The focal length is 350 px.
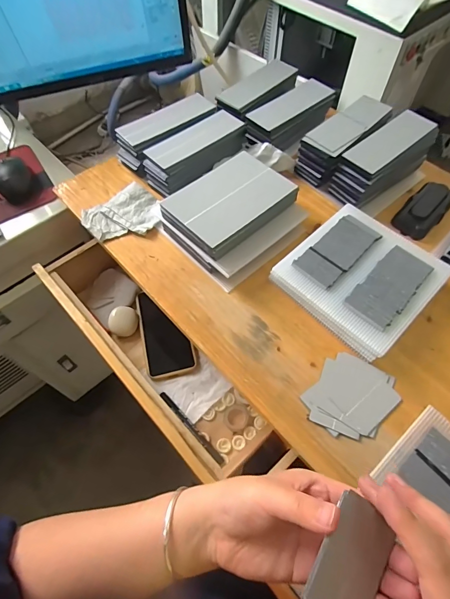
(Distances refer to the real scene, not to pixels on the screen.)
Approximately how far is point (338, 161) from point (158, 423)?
428mm

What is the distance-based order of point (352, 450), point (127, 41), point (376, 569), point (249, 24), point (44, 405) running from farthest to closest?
point (249, 24) → point (44, 405) → point (127, 41) → point (352, 450) → point (376, 569)

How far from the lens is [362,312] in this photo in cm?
39.7

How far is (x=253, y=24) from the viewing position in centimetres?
206.6

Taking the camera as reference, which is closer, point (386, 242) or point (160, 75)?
point (386, 242)

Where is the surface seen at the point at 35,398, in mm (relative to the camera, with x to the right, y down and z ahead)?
(-596, 311, 1109)

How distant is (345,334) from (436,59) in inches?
68.68

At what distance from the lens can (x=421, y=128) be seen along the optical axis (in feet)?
1.672

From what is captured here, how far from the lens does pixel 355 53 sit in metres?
1.111

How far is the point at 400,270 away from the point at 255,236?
0.597 ft

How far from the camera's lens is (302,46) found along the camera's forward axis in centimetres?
153.6

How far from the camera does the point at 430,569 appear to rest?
17.7 centimetres

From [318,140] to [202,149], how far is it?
0.168m

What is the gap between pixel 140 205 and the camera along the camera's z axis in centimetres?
51.8

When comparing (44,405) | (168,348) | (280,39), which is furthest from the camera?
(280,39)

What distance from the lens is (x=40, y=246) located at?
2.030 ft

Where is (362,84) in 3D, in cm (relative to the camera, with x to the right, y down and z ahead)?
(43.9, -69.1, 112.8)

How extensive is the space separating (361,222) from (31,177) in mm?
557

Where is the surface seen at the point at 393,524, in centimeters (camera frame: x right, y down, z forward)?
(9.1, 12.1, 19.0)

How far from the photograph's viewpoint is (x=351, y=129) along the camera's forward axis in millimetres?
524

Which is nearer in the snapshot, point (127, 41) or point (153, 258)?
point (153, 258)

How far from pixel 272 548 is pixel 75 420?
1065 mm

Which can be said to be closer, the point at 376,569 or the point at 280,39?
the point at 376,569
